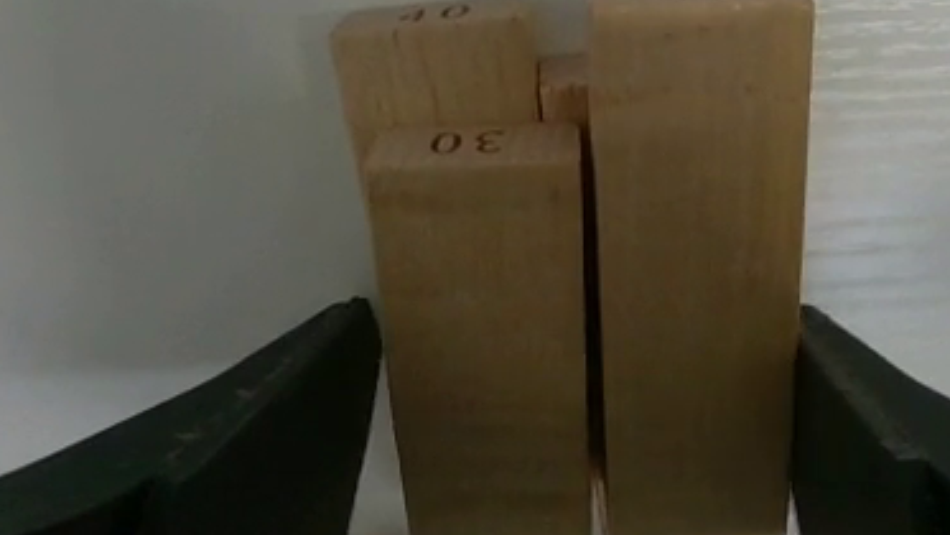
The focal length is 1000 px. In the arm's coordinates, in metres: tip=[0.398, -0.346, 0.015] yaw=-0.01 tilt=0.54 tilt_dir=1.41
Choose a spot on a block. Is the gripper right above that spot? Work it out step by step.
Block: at (701, 67)
Where the gripper would land: (568, 321)
Gap right in the picture: about 0.015 m
Gap up in the picture: about 0.043 m
Picture right, in the arm's axes = (cos(yaw), sin(yaw)) = (cos(-0.01), sin(-0.01)) = (1.000, -0.010)
Picture up, in the arm's axes = (-sin(yaw), cos(yaw)) = (0.010, 1.000)
Move = gap right * picture right + gap up * picture up = 0.015 * (1.000, -0.010) + 0.043 * (0.010, 1.000) = (0.015, 0.043) m
New position = tip + move = (0.398, -0.346) + (0.015, 0.043) = (0.413, -0.303) m
Length of the move = sqrt(0.015^2 + 0.043^2) = 0.046 m
Lined up (within 0.02 m)? 0.046 >= 0.02, so no
